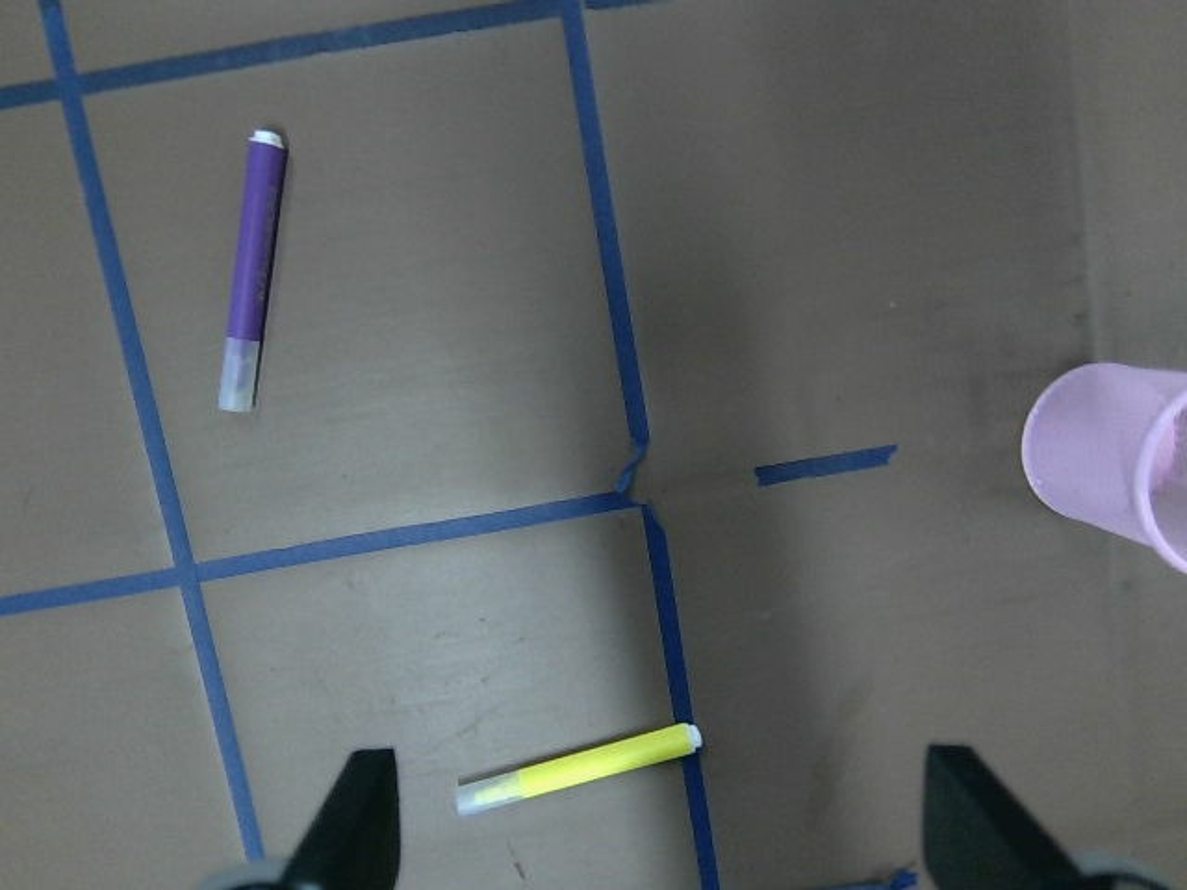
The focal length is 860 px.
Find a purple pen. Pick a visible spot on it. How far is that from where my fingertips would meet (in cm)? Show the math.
Where the fingertips would meet: at (664, 757), depth ≈ 16.0 cm
Purple pen: at (266, 147), depth ≈ 40.2 cm
Ahead = object depth - fingertip depth = 40.2 - 16.0 = 24.2 cm
Right of the fingertips ≈ -16.9 cm
Down from the fingertips ≈ -19.8 cm
Total distance = sqrt(ahead^2 + right^2 + down^2) = sqrt(24.2^2 + (-16.9)^2 + (-19.8)^2) = 35.5 cm
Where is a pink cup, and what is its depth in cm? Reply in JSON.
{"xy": [1106, 427], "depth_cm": 37.9}
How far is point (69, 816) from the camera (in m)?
0.456
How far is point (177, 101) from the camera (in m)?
0.407
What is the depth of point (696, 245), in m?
0.424
